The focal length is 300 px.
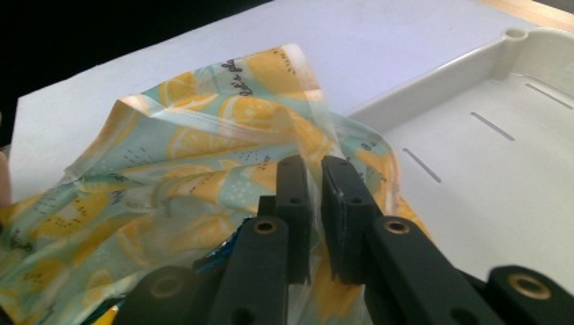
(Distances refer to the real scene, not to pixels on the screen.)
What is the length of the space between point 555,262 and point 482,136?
0.089m

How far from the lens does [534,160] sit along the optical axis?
189 mm

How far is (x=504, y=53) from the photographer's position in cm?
22.2

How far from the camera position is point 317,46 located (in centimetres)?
31.3

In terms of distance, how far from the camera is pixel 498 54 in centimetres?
22.3

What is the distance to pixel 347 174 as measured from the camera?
0.300 feet

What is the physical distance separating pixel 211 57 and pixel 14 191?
223 millimetres

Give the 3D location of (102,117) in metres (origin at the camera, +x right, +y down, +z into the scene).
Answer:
(-0.187, -0.045, 0.296)

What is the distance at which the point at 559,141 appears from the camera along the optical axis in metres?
0.195

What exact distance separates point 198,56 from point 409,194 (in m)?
0.275

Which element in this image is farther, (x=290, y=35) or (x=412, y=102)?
(x=290, y=35)

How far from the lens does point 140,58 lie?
356 millimetres

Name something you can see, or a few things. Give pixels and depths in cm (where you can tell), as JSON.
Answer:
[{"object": "bag", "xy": [298, 127]}, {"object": "tray", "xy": [474, 81], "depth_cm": 23.2}]

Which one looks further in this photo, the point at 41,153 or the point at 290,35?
the point at 290,35

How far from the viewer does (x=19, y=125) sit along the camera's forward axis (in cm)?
31.0

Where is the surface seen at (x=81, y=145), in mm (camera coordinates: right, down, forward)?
(-193, -15, 275)

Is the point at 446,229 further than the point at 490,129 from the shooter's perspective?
No

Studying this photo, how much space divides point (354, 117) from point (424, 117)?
0.223ft
